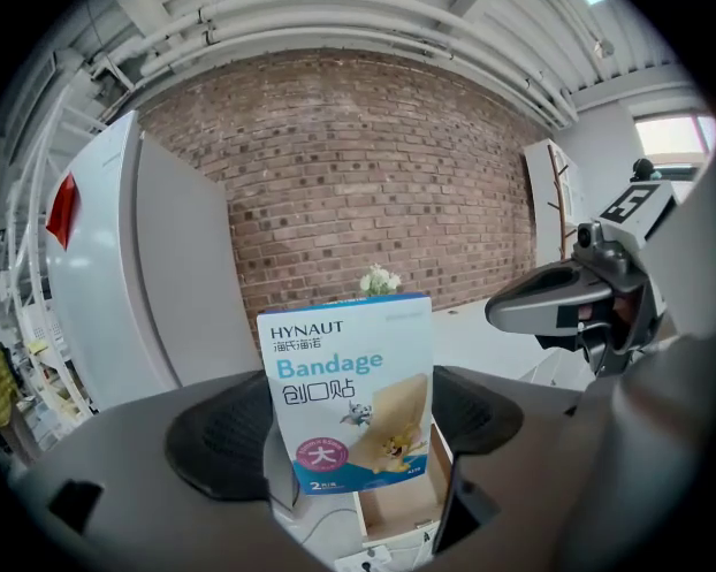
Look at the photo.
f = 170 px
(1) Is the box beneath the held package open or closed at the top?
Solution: Open
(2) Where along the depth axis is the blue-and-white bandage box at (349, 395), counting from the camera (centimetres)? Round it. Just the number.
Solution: 7
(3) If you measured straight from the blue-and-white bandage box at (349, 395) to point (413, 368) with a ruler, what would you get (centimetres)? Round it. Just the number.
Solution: 3
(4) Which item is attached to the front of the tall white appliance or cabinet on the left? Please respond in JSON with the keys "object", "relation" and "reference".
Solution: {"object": "red item", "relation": "on", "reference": "tall white appliance or cabinet"}
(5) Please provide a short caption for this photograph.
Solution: Gripper holding a bandage packet indoors
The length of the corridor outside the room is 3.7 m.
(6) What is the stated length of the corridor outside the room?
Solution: The stated length of the corridor outside the room is 3.7 m.
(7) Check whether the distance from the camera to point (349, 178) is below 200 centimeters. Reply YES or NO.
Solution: YES
